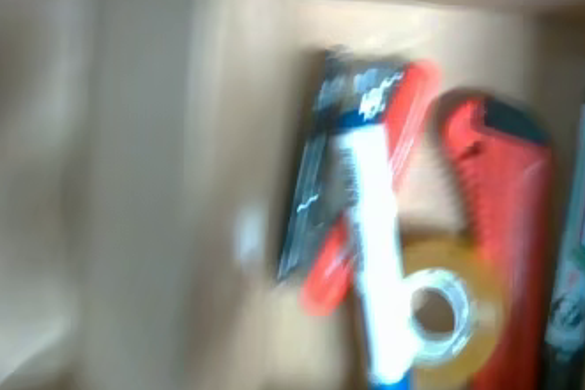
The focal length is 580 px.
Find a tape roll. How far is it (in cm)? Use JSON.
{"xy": [456, 288], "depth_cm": 22.6}
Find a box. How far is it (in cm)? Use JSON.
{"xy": [174, 15], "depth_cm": 16.2}
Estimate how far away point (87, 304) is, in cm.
25.9
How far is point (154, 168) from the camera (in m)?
0.18
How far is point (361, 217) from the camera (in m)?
0.22
